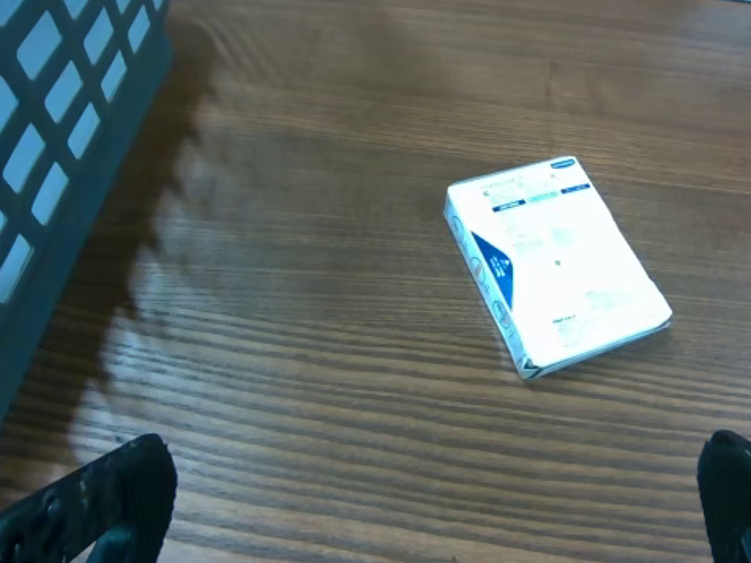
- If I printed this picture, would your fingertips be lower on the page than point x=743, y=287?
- yes
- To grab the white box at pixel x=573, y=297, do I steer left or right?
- right
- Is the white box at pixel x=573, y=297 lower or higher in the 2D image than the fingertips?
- higher
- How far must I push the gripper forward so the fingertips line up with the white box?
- approx. 0.150 m
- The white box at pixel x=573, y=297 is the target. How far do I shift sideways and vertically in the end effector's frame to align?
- 0.065 m to the right, 0.045 m down
